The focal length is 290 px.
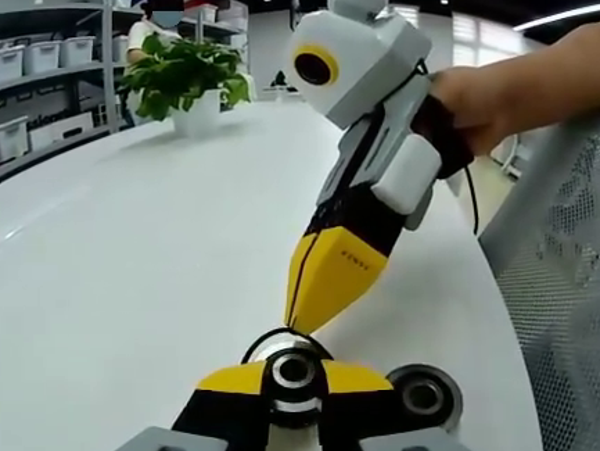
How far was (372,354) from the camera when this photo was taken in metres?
0.150

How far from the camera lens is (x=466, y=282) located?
0.662 feet

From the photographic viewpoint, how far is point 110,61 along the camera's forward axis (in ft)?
5.690

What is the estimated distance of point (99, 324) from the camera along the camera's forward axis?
160 mm

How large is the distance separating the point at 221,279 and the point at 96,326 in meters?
0.101

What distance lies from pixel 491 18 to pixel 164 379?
662.5 cm

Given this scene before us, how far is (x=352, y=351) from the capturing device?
0.501 ft

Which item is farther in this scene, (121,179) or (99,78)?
(99,78)

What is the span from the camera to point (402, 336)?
160 millimetres

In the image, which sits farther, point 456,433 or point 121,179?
point 121,179

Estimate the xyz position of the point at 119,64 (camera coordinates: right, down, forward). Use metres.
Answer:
(-1.537, -1.368, 1.868)

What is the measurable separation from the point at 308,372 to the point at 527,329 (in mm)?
177

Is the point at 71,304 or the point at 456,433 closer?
the point at 456,433

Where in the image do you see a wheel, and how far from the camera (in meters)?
[294, 376], 0.117 meters

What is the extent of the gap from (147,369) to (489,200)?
2.624 metres

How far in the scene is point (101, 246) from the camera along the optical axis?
0.814 ft

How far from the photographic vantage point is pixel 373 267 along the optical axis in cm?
11.1

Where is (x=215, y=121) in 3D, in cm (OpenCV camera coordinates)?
(-24.5, -30.1, 78.7)
